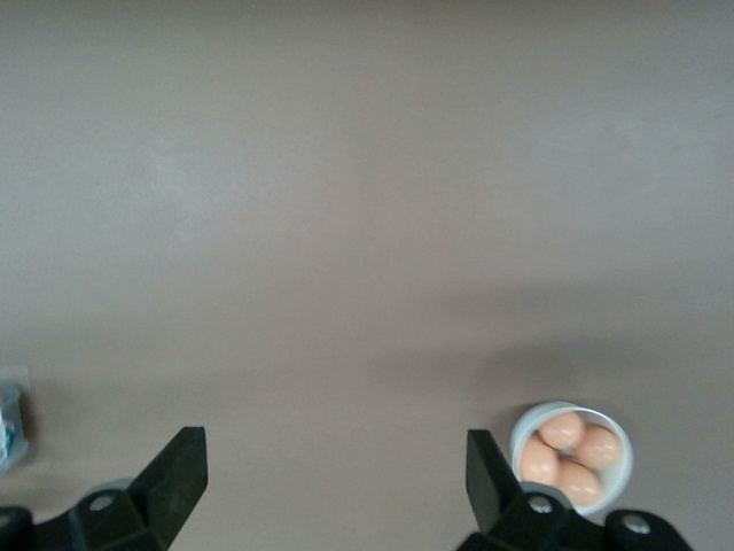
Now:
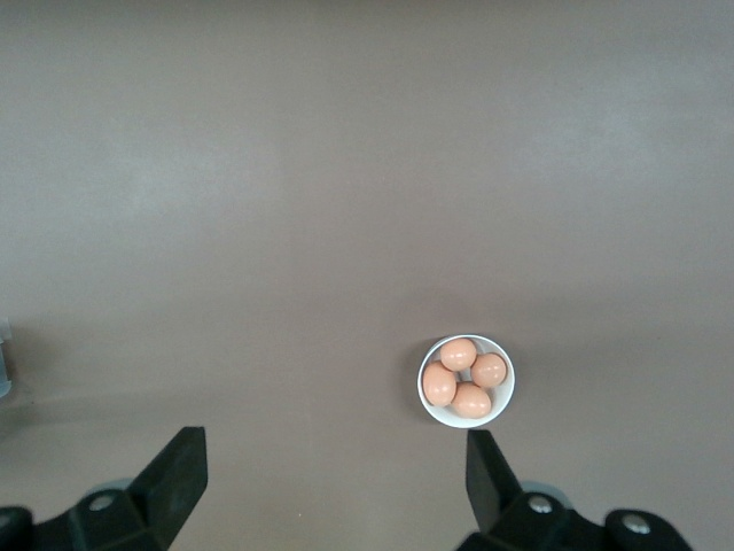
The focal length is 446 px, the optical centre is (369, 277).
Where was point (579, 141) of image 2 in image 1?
[712, 177]
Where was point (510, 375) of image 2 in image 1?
[627, 457]
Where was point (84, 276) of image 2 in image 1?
[117, 321]
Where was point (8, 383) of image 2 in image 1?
[25, 444]
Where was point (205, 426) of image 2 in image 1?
[254, 498]
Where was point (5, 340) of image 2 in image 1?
[19, 394]
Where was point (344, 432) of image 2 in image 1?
[416, 508]
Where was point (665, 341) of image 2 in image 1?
out of view
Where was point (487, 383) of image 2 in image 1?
[598, 465]
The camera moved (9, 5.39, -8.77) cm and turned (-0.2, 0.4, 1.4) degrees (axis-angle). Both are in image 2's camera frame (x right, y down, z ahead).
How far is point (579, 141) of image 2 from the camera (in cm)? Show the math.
Same point in image 1: (712, 177)
Lens distortion: small
Without the rotation = (712, 177) rotated by (0.2, -0.4, -1.4) degrees = (705, 168)
Disparity in x = 705 − 579 = 126 px
Pixels from centre = 705 − 369 = 336 px
Depth = (focal length × move right − pixels from centre × move ahead) ÷ disparity = (446 × 9 − 336 × (-8.77)) ÷ 126 = (4014 − (-2946.72)) ÷ 126 = 6960.72 ÷ 126 = 55.2 cm
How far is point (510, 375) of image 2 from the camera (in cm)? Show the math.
Same point in image 1: (627, 457)
Lens distortion: small
Without the rotation = (627, 457) rotated by (0.2, -0.4, -1.4) degrees = (627, 448)
Disparity in x = 627 − 510 = 117 px
Pixels from centre = 627 − 369 = 258 px
Depth = (focal length × move right − pixels from centre × move ahead) ÷ disparity = (446 × 9 − 258 × (-8.77)) ÷ 117 = (4014 − (-2262.66)) ÷ 117 = 6276.66 ÷ 117 = 53.6 cm
